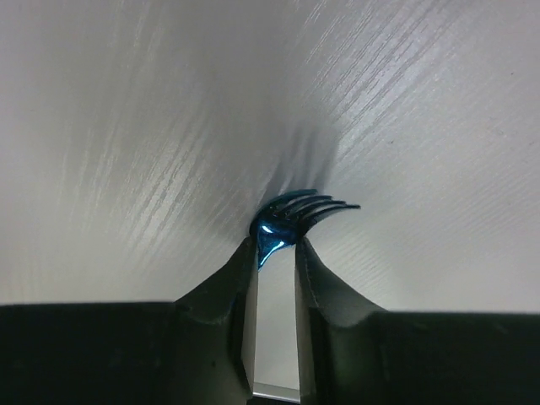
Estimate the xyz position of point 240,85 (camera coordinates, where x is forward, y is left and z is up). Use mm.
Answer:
(91, 9, 33)

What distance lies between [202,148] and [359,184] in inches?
2.22

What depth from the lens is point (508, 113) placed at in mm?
97

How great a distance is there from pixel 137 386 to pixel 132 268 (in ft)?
0.475

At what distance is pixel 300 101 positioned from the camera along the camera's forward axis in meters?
0.095

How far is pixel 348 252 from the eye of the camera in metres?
0.150

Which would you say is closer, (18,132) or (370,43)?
(370,43)

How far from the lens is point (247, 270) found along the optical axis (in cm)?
10.3

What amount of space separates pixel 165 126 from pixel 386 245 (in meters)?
0.104

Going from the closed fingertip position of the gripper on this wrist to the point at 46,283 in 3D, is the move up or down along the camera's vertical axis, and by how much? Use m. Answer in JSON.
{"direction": "down", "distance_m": 0.023}

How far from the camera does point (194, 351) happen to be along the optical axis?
0.044 metres

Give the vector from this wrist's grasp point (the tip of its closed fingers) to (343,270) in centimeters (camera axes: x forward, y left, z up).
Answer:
(1.2, -3.3, -1.4)

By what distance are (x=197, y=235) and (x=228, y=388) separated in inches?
3.26

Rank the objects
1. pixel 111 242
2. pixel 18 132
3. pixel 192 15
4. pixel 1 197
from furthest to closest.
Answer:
1. pixel 111 242
2. pixel 1 197
3. pixel 18 132
4. pixel 192 15

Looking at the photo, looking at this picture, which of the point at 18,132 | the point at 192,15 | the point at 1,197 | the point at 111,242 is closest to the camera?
the point at 192,15

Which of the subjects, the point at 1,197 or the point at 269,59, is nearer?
the point at 269,59

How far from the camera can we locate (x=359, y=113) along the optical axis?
0.319 ft

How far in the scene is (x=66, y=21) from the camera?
79 millimetres

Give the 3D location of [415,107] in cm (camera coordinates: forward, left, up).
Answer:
(9.6, -4.1, 2.8)

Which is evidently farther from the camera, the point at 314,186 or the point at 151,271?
the point at 151,271

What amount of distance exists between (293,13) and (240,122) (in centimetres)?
3.4

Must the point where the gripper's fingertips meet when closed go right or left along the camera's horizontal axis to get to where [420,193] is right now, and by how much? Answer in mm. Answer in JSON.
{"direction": "right", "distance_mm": 53}

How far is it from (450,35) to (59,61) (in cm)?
10.1

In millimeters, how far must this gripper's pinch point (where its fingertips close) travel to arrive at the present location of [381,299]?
75

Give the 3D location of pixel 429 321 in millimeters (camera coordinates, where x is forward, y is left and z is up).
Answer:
(33, -16, -12)

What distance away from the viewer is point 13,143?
10.6 centimetres

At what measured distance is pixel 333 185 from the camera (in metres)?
0.119
